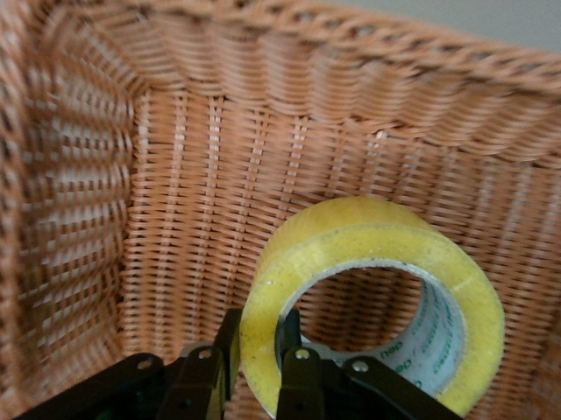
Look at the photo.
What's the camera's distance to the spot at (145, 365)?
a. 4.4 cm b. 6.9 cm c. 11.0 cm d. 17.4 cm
c
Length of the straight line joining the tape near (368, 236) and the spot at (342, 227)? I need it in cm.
1.0 cm
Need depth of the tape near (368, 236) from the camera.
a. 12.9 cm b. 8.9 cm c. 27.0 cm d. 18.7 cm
a
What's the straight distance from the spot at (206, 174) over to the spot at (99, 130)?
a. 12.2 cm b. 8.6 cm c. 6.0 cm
c
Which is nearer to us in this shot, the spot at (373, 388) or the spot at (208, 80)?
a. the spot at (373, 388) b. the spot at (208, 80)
a
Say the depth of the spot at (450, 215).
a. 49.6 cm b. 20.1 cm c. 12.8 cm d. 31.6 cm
b
